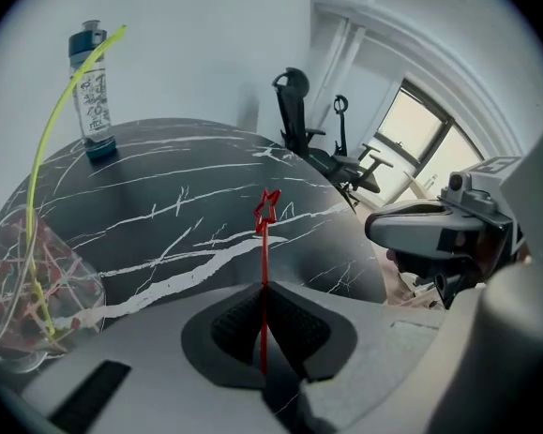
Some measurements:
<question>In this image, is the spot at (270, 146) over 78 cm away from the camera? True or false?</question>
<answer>false</answer>
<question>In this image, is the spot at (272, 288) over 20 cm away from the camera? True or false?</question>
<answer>false</answer>
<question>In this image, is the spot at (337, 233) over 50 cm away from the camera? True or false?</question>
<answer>false</answer>
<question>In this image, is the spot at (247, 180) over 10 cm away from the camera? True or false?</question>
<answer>true</answer>
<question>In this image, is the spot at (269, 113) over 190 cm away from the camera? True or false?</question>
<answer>false</answer>
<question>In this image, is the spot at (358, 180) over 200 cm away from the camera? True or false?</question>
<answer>false</answer>
